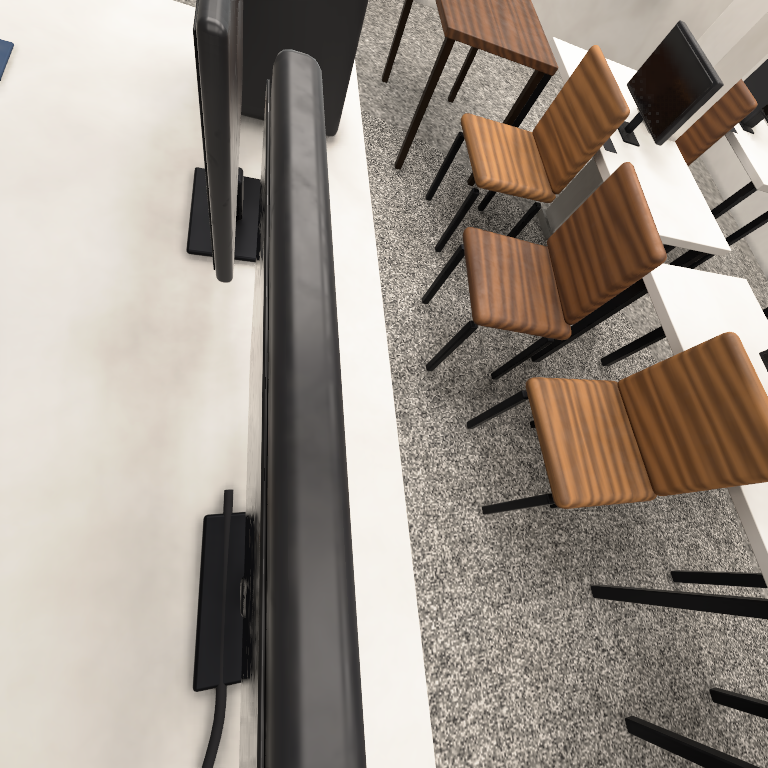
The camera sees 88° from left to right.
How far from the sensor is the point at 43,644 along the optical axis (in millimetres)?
576

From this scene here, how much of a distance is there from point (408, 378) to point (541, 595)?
42.27 inches

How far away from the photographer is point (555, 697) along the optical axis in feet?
4.956

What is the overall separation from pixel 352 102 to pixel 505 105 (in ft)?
7.914

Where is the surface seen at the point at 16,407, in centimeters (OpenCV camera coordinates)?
(-62.7, 4.0, 67.4)

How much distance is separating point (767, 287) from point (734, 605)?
334.6cm

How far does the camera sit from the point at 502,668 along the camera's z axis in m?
1.488

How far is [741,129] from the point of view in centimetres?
239.9

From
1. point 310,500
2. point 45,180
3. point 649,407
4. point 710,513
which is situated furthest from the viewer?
point 710,513

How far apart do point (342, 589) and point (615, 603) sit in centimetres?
209.2

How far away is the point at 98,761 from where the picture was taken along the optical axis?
550 millimetres

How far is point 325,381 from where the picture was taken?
18.9 cm

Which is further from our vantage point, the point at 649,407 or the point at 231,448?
the point at 649,407

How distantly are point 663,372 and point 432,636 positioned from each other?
124.6 cm

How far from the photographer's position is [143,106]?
3.283ft

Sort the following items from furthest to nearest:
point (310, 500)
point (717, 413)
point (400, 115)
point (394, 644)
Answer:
point (400, 115)
point (717, 413)
point (394, 644)
point (310, 500)

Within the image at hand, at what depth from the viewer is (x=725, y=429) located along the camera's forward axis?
117.7 cm

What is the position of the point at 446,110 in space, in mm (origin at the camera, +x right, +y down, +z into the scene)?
(438, -1918, 2772)

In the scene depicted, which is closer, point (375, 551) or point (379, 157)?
point (375, 551)

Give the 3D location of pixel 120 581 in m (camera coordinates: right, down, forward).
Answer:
(-0.421, 0.315, 0.632)

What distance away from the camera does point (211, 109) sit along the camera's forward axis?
1.473ft

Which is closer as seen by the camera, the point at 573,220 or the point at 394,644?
the point at 394,644

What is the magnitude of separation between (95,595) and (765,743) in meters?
2.687
